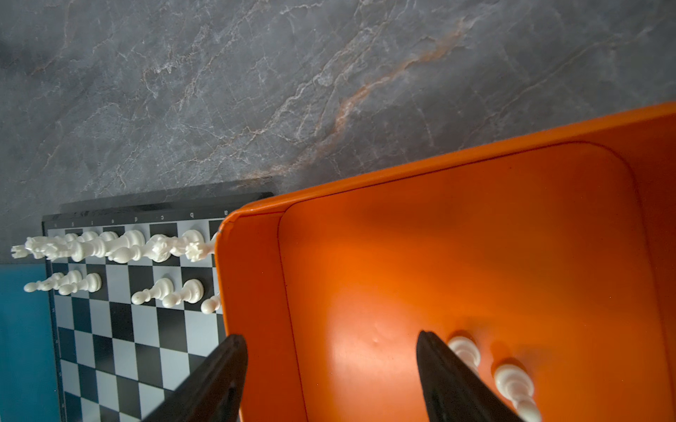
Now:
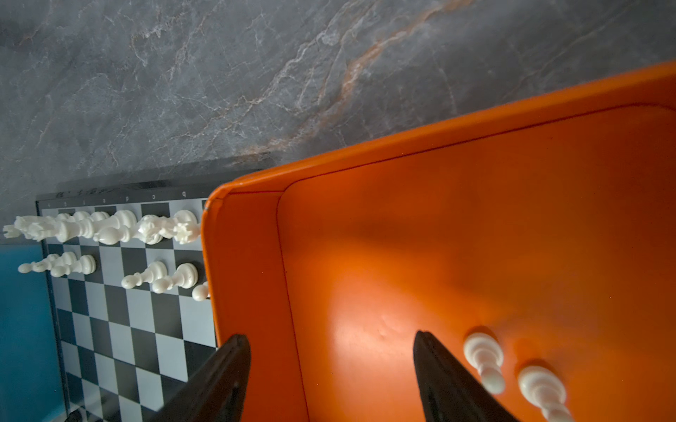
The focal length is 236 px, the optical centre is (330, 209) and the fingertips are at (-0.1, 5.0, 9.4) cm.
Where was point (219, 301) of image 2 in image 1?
[229, 315]
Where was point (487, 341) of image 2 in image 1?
[466, 343]
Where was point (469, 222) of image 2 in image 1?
[448, 238]
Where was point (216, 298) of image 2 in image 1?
[227, 312]
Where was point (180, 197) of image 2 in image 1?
[187, 218]
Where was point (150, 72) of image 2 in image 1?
[160, 104]
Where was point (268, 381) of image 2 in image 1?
[271, 386]
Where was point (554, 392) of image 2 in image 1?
[523, 386]
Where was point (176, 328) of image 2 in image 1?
[181, 342]
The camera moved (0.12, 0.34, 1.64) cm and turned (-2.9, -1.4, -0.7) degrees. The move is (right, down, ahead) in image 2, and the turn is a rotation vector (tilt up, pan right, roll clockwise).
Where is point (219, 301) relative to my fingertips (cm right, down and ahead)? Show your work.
Same point in image 1: (229, 315)
Lens distortion: small
Corrected for the turn = (229, 315) rotated by (2.9, 1.4, 0.7) degrees = (237, 299)
Shift in x = 237 - 219 = 18 px
Pixels from centre = 237 - 330 = -93 px
Depth = (focal length × move right - pixels from centre × move ahead) / shift = (236 × 0.12 - (-93) × 1.64) / 18 = (28.32 - (-152.52)) / 18 = 180.84 / 18 = 10.0 cm
Right of the camera ≈ -4.7 cm
Down from the camera ≈ 3.7 cm
From the fingertips = (right, down, depth) - fingertips = (-4.7, 3.7, 10.0) - (-0.1, 5.0, 9.4) = (-4.6, -1.3, 0.6) cm
Between the fingers? maybe
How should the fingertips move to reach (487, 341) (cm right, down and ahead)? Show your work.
Same point in image 1: (466, 343)
Lens distortion: small
Corrected for the turn = (466, 343) rotated by (2.9, 1.4, 0.7) degrees = (468, 331)
Shift in x = 468 - 487 = -19 px
Pixels from centre = 468 - 330 = 138 px
Depth = (focal length × move right - pixels from centre × move ahead) / shift = (236 × 0.12 - 138 × 1.64) / (-19) = (28.32 - 226.32) / (-19) = -198 / (-19) = 10.4 cm
Right of the camera ≈ 6.9 cm
Down from the camera ≈ 5.4 cm
From the fingertips = (right, down, depth) - fingertips = (6.9, 5.4, 10.4) - (-0.1, 5.0, 9.4) = (7.0, 0.4, 1.0) cm
Between the fingers? no
